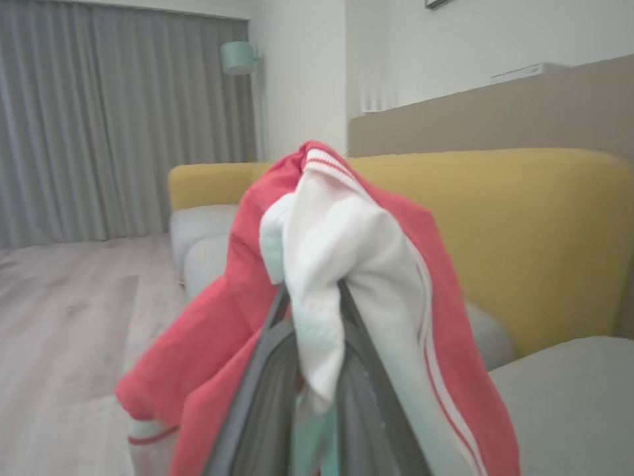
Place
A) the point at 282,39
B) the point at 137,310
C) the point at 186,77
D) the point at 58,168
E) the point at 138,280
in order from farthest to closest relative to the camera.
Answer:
1. the point at 186,77
2. the point at 58,168
3. the point at 282,39
4. the point at 138,280
5. the point at 137,310

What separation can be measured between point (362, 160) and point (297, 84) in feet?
4.432

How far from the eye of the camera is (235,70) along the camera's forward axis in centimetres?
290.6

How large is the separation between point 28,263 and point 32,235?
2.318 ft

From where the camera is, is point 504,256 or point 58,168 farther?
point 58,168

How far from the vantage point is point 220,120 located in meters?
3.358

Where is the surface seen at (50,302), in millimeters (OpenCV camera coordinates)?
(-1379, 332, 1599)

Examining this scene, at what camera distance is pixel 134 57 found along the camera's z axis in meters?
2.943

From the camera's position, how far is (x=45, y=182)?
2.792 metres

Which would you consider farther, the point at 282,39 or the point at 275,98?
the point at 275,98

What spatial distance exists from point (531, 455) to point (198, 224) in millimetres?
1691

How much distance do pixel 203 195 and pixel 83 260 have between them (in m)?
0.998

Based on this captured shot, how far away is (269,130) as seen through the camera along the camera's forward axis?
10.187 ft

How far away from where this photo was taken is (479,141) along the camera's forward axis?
3.609 ft

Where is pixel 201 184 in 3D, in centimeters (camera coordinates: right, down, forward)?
(-90.1, -41.8, 252.1)

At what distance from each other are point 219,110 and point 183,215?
171.4cm

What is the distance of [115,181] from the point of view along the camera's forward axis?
3.026 metres

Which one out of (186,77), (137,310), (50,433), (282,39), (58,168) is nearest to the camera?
(50,433)

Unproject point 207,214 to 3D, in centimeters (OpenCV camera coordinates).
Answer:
(-67.6, -14.4, 200.1)

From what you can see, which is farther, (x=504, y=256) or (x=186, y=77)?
(x=186, y=77)

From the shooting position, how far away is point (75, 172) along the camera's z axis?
2.879 metres

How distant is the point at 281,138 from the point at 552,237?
2.441 metres

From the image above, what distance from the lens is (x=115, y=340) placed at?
4.053 ft
